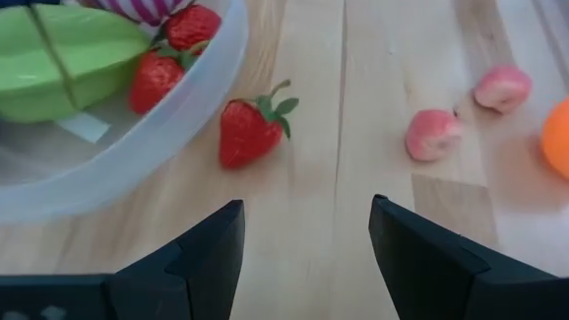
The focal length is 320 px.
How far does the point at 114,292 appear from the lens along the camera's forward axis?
37 millimetres

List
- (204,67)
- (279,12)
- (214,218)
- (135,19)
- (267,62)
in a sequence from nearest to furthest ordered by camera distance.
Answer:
(214,218) < (204,67) < (135,19) < (267,62) < (279,12)

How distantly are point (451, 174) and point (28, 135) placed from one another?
0.228 m

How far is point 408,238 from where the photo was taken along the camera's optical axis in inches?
3.17

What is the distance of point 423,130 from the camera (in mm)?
175

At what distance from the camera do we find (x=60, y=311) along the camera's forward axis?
3.6cm

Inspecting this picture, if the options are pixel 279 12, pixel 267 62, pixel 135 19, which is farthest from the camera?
pixel 279 12

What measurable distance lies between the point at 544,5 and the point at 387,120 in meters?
0.219

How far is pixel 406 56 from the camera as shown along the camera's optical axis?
8.96 inches

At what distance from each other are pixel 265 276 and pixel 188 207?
0.049 meters

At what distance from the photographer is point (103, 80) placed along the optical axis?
0.496 feet

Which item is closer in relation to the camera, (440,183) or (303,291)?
(303,291)

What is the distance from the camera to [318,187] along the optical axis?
0.170 meters

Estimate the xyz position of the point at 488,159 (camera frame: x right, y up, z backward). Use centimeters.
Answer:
(12.4, 0.1, -19.6)

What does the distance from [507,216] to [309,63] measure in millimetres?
147

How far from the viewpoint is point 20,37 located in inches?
5.20

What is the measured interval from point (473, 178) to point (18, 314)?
0.677 feet

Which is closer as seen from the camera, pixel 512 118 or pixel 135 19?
pixel 135 19

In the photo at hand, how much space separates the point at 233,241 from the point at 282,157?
0.091 metres

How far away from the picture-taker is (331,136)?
18.6 cm

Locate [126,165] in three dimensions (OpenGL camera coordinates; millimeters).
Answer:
(-56, -2, -110)

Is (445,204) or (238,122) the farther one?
(445,204)

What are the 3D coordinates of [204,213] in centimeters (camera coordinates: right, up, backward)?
(-3.9, -2.6, -15.4)
